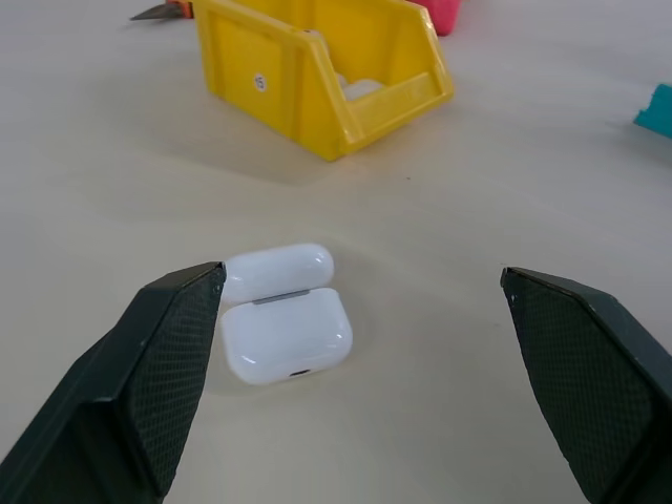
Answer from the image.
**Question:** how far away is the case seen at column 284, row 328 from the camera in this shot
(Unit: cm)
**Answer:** About 17 centimeters

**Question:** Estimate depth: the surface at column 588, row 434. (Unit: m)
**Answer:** About 0.07 meters

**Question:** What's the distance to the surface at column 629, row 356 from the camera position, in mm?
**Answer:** About 62 millimeters

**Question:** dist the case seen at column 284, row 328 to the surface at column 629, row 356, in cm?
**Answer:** About 13 centimeters

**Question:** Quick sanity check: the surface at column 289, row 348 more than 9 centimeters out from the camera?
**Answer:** Yes

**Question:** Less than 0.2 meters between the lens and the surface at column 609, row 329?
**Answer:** Yes

